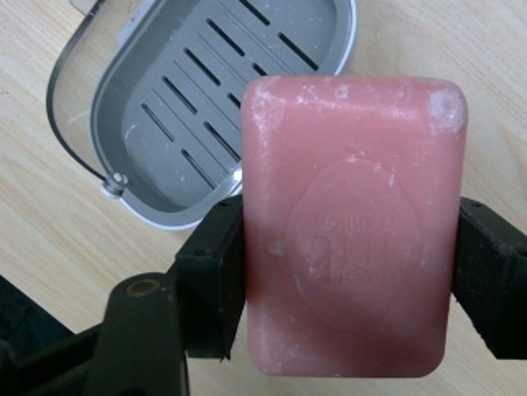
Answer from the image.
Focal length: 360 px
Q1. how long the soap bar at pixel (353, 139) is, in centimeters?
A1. Best guess, 7.2 cm.

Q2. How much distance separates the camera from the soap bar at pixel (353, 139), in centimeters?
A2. Somewhere near 7.8 cm.

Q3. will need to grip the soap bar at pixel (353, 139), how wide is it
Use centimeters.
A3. Somewhere near 4.9 cm.

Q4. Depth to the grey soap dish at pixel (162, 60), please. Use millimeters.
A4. Approximately 161 mm.

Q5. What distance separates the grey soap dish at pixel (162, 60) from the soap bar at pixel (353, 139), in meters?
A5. It comes to 0.124 m.

